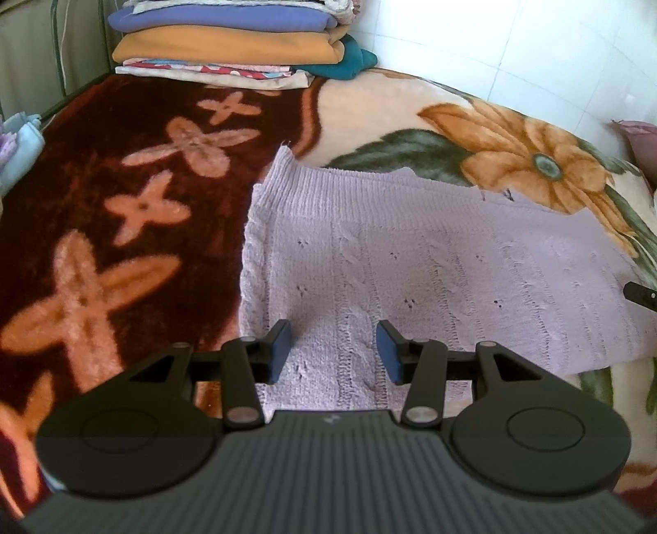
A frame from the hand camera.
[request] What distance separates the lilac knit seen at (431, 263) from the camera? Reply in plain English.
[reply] The lilac knit seen at (431, 263) has a depth from the camera of 241mm.
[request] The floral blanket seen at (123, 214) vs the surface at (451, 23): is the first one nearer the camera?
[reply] Yes
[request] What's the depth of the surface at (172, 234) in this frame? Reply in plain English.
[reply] From the lens, the surface at (172, 234) is about 247mm away.
